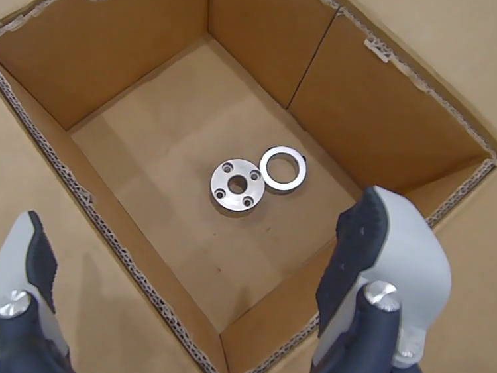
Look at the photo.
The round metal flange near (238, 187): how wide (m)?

0.06m

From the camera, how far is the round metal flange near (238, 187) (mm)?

349mm

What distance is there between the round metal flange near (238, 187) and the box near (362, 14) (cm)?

19cm

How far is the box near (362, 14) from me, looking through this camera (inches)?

8in

